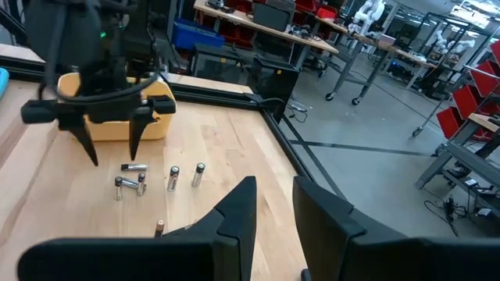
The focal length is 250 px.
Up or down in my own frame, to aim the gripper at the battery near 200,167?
down

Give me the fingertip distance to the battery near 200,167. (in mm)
344

